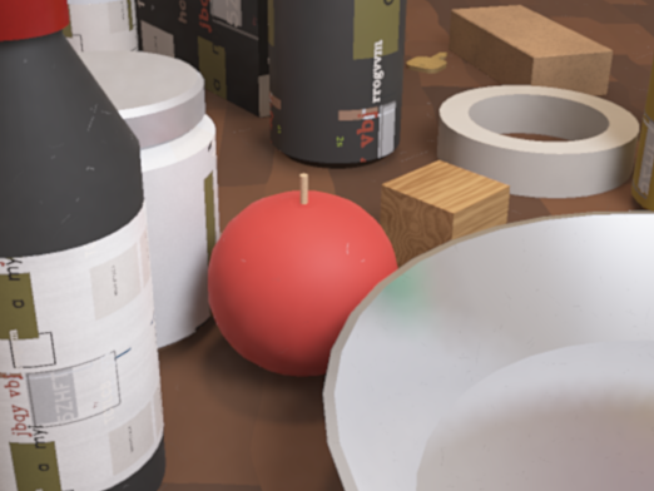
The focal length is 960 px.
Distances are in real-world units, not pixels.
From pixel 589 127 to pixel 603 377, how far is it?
23.6cm

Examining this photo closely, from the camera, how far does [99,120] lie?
0.775 ft

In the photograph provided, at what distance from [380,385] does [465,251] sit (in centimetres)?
7.1

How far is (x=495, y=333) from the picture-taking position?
1.121 feet

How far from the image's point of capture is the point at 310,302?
30.7cm

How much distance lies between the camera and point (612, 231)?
35.9cm

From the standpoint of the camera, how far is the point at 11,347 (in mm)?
240

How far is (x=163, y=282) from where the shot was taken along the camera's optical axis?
1.107ft

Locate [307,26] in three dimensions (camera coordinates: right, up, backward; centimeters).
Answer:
(-1.0, 10.8, -47.2)

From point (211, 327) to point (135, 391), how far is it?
0.105 meters

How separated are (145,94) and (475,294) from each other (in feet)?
0.439

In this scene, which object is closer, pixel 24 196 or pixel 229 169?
pixel 24 196

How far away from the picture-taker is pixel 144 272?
260mm

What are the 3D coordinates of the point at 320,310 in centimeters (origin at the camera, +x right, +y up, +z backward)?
(-0.2, -2.1, -30.8)

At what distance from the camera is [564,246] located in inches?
14.02

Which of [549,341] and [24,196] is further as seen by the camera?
[549,341]
